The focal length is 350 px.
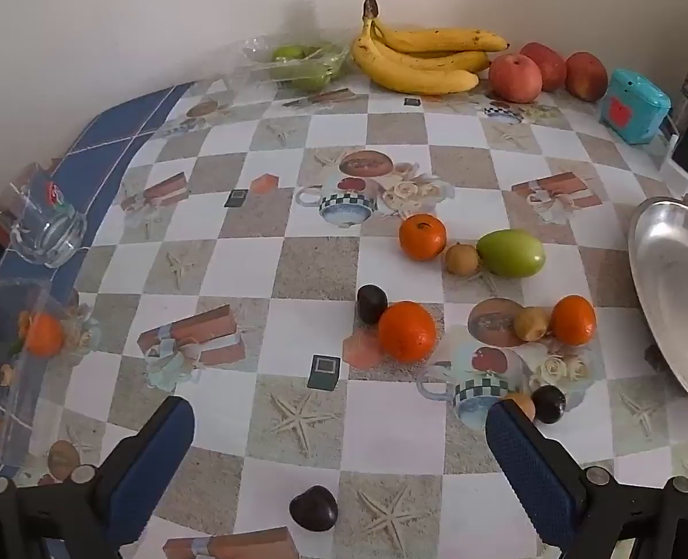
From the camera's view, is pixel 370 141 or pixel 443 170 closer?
pixel 443 170

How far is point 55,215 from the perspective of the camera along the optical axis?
30.9 centimetres

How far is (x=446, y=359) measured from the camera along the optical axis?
0.234m

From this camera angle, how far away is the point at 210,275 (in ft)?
0.966

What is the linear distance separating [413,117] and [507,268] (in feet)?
0.747

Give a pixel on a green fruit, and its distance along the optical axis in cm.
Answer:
(511, 253), 23.8 cm

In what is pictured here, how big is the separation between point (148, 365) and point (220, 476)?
0.112m

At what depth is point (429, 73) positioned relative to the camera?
38.5cm

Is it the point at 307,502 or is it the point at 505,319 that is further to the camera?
the point at 505,319

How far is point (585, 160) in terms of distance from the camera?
1.063 ft

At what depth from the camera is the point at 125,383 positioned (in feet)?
0.812

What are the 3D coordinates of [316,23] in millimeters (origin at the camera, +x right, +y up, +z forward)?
(-41, 408, 451)

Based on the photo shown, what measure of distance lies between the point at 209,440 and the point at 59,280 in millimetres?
288

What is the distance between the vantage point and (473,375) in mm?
225

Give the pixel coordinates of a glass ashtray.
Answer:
[46,231]

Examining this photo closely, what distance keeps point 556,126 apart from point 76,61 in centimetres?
86.3

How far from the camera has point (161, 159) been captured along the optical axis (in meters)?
0.393

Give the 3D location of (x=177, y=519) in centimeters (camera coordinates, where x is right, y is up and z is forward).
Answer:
(-11.8, -16.9, 18.7)
